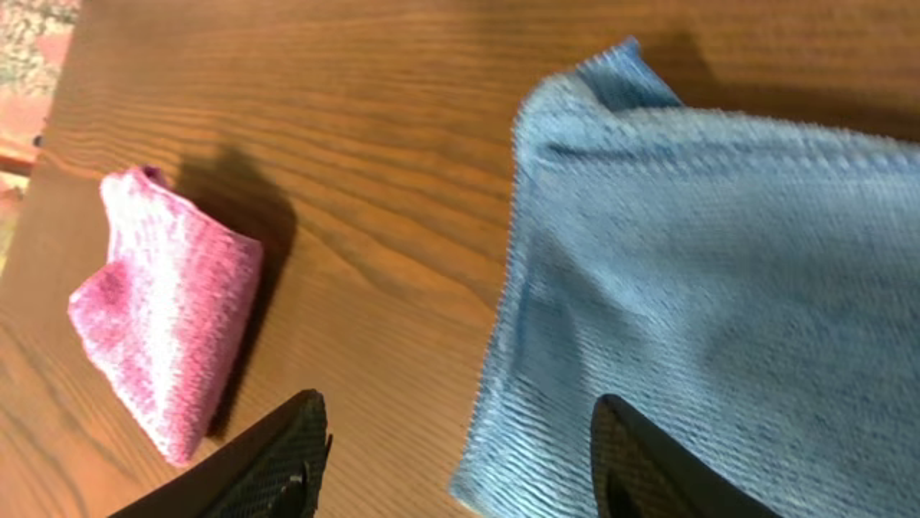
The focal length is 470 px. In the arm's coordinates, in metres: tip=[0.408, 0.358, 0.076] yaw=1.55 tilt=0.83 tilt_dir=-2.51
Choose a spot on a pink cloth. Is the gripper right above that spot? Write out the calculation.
Pink cloth: pixel (161, 307)
Spot straight below the gripper: (536, 408)
Error right in the image ≈ -0.236 m
Error up in the image ≈ 0.039 m
Image right, in the arm's axes = (cos(yaw), sin(yaw)) = (cos(1.55), sin(1.55)) = (0.021, 1.000)
Image up, in the arm's axes = (-sin(yaw), cos(yaw)) = (-1.000, 0.021)
Move = error right · image right + error up · image up = -0.236 · (0.021, 1.000) + 0.039 · (-1.000, 0.021) = (-0.044, -0.235) m
New position = tip + move = (0.408, 0.358) + (-0.044, -0.235) = (0.364, 0.123) m
Length of the move = √((-0.044)² + (-0.235)²) = 0.239 m
Lined up (within 0.02 m)? 0.239 ≥ 0.02, so no
